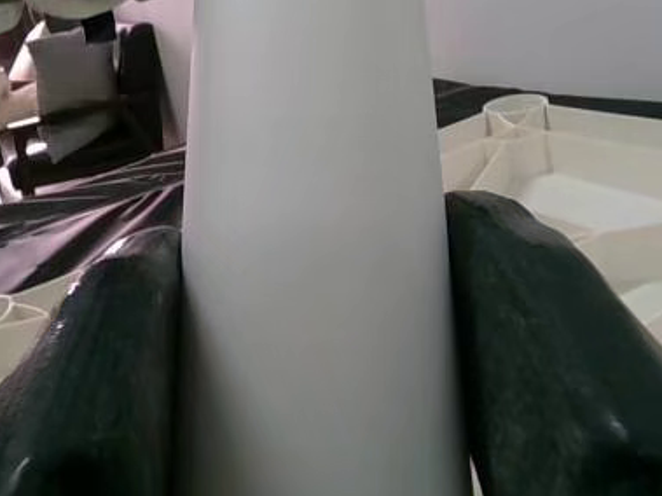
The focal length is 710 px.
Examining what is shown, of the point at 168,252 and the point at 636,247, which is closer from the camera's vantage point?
the point at 168,252

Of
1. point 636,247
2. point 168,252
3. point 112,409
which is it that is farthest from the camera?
point 636,247

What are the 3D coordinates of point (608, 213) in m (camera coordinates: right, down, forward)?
(0.174, -0.023, 0.470)

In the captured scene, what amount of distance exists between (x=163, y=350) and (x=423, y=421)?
0.093ft

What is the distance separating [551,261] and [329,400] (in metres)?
0.026

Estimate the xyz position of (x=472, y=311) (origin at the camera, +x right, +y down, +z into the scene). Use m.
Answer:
(0.015, 0.007, 0.079)

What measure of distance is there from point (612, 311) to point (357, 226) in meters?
0.027

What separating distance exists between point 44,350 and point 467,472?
47mm

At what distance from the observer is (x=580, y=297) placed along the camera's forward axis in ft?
0.225

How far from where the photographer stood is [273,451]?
0.075 metres

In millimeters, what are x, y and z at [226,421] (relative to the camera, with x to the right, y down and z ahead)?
(-11, 18, 77)

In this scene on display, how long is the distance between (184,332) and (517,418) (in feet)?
0.121

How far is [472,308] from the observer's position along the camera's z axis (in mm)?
79

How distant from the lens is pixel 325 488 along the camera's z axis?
0.243 ft

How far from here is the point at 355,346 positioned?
77 mm

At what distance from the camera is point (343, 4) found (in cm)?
8.8

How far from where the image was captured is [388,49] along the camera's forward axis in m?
0.089

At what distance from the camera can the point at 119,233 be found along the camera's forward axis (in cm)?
60.9

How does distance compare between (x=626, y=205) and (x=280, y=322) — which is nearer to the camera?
(x=280, y=322)

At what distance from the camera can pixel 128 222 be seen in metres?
0.630

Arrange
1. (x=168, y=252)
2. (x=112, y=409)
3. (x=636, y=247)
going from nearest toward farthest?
(x=112, y=409)
(x=168, y=252)
(x=636, y=247)

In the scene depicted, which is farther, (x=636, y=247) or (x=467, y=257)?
(x=636, y=247)

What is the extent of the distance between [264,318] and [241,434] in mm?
12
